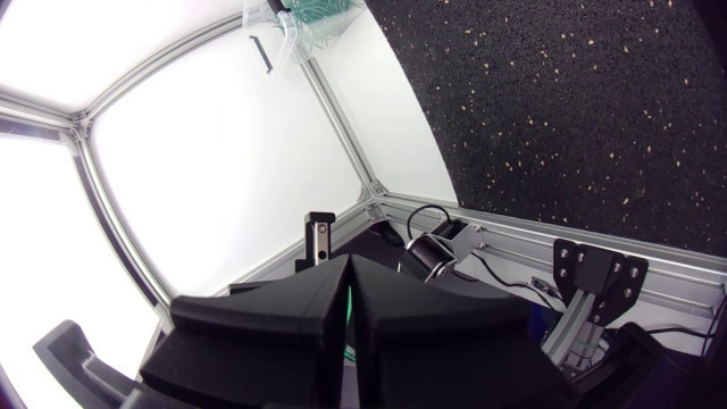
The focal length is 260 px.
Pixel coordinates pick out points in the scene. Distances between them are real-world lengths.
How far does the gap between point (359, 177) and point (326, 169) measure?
0.108m

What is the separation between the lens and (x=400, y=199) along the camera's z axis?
2.242ft

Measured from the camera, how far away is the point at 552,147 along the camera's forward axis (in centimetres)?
24.7

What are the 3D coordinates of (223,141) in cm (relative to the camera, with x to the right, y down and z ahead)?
(-36.4, -14.1, 65.3)

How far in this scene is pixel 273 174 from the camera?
719mm

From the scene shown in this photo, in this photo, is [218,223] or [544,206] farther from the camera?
[218,223]

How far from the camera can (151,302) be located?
21.06 inches

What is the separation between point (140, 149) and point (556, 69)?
90.7 centimetres

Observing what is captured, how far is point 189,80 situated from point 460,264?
3.009ft

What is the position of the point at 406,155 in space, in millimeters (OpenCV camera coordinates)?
(123, -84, 583)

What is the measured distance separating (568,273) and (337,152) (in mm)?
679

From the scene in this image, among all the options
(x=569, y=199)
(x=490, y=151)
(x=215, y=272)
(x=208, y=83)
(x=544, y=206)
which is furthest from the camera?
(x=215, y=272)

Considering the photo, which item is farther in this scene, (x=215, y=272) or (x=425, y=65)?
(x=215, y=272)

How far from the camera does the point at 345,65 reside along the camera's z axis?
1.886 ft

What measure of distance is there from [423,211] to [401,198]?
0.115 metres

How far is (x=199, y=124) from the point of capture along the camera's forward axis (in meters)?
0.620

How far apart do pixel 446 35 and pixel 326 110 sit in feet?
1.629

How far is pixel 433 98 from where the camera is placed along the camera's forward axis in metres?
0.390

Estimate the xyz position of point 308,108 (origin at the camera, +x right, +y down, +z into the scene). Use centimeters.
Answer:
(-13.3, -24.9, 73.9)

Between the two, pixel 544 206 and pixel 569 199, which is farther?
pixel 544 206

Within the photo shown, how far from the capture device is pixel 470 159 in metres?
0.394

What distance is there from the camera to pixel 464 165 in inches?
16.40

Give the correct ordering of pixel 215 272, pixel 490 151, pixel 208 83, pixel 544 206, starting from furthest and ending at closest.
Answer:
1. pixel 215 272
2. pixel 208 83
3. pixel 490 151
4. pixel 544 206
